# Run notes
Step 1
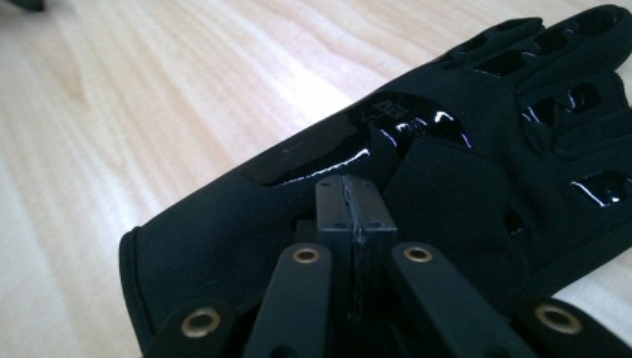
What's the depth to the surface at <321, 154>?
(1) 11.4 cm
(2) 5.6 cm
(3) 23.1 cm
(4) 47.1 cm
(1) 11.4 cm
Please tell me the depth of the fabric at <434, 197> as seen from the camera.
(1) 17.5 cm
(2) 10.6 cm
(2) 10.6 cm
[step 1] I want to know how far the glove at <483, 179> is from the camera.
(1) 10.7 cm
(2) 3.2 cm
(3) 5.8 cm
(1) 10.7 cm
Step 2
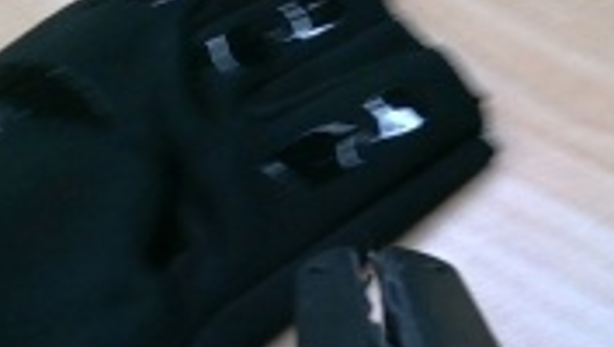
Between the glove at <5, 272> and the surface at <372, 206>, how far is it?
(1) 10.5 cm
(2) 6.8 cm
(2) 6.8 cm
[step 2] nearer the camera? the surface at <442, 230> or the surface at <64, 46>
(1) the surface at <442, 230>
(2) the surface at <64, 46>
(1) the surface at <442, 230>
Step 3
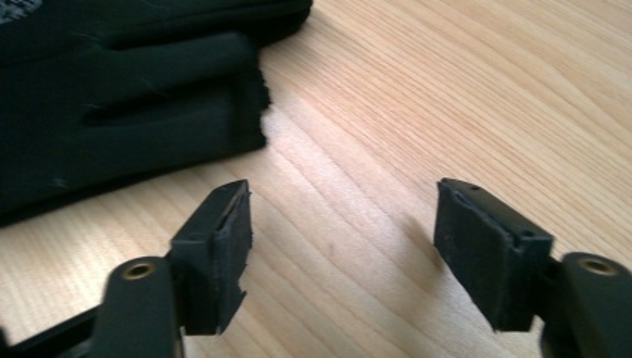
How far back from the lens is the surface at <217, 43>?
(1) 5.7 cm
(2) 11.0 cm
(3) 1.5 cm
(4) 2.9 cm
(2) 11.0 cm
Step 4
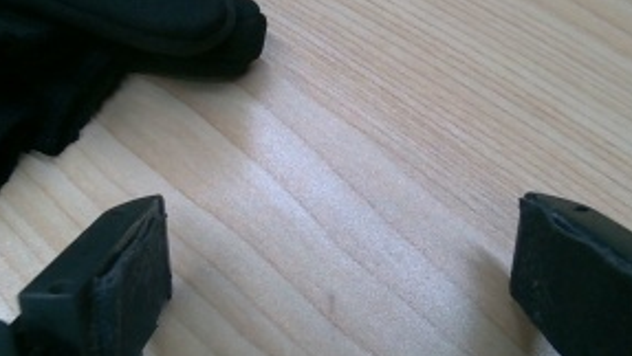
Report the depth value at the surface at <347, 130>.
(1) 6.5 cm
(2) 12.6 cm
(2) 12.6 cm
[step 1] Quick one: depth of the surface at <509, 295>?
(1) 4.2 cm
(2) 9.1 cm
(2) 9.1 cm
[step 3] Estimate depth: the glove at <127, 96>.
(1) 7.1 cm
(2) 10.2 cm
(2) 10.2 cm
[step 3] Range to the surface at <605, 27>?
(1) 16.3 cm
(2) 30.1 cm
(1) 16.3 cm
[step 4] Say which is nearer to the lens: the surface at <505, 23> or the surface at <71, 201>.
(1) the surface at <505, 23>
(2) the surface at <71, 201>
(2) the surface at <71, 201>
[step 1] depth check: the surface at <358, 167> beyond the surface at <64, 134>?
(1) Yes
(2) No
(2) No
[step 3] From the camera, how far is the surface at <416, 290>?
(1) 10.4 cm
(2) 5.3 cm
(1) 10.4 cm
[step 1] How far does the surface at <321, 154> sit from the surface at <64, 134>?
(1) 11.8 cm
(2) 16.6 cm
(1) 11.8 cm
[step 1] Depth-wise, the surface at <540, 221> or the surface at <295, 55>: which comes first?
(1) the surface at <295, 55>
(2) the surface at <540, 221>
(2) the surface at <540, 221>
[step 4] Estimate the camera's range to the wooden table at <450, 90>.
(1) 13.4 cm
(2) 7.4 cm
(1) 13.4 cm
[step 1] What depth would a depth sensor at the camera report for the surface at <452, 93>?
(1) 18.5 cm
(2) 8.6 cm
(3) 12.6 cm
(3) 12.6 cm
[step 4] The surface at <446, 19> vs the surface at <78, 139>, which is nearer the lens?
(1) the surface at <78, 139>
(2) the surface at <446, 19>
(1) the surface at <78, 139>
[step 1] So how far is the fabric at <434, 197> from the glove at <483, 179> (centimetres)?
1.8 cm.
